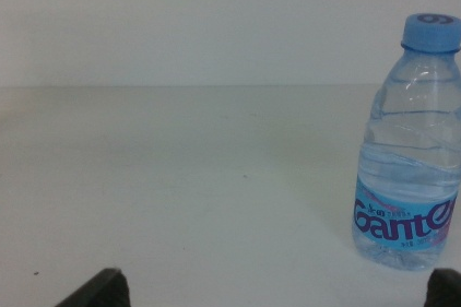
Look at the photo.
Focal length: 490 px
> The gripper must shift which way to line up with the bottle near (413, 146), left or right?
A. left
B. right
B
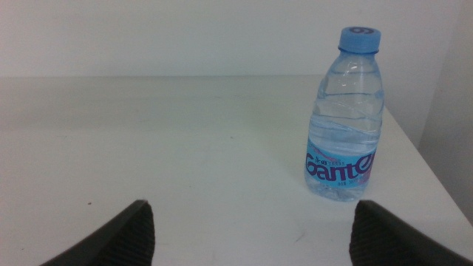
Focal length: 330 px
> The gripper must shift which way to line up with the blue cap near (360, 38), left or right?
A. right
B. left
A
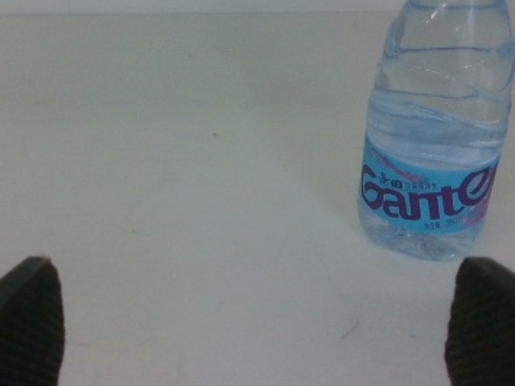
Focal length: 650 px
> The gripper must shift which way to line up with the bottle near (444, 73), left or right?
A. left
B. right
B
